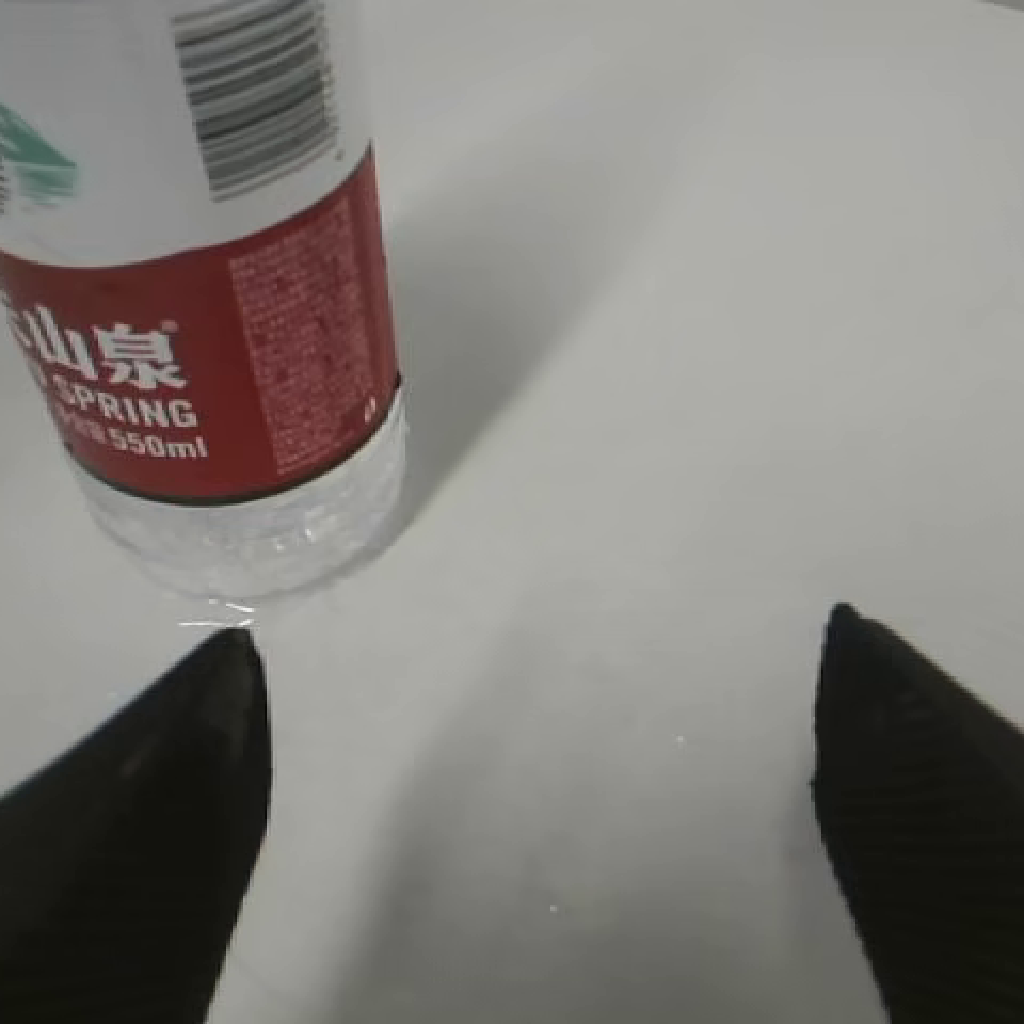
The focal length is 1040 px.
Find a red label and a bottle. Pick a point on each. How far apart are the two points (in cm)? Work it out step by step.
Red label: pixel (225, 372), depth ≈ 16.1 cm
Bottle: pixel (154, 161), depth ≈ 13.5 cm
Gap in the image plane ≈ 2.4 cm
Depth gap = 16.1 - 13.5 = 2.6 cm
Total distance = sqrt(gap in the image plane^2 + depth gap^2) = sqrt(2.4^2 + 2.6^2) = 3.5 cm
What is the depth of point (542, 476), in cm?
22.9
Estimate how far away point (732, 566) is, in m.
0.214
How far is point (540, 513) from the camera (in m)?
0.222
